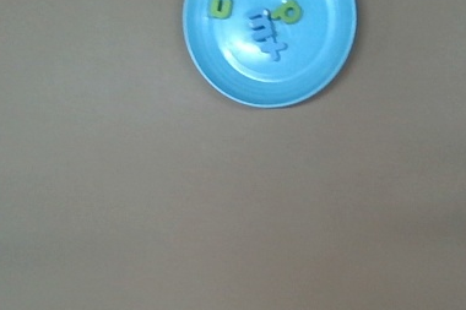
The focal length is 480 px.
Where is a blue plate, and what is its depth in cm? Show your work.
Pixel: (269, 7)
Opposite edges: (183, 17), (356, 17)
Size in the image = 356 − 183 = 173 px
True size ≈ 20.1 cm
Distance from the camera = focal length × true size ÷ size in the image = 480 × 20.1 ÷ 173 = 55.8 cm
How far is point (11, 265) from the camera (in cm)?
66.5
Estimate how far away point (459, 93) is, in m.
0.562
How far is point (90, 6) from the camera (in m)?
0.587
